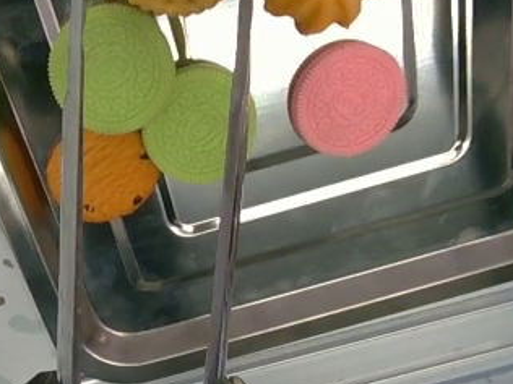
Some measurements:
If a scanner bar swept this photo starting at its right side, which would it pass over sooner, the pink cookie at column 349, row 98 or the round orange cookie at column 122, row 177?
The pink cookie.
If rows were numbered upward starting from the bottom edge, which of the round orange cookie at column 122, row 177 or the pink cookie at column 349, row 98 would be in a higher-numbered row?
The pink cookie.
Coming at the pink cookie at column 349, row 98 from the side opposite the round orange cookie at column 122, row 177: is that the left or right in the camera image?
Right.
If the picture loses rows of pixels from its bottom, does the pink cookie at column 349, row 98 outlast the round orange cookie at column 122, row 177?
Yes.
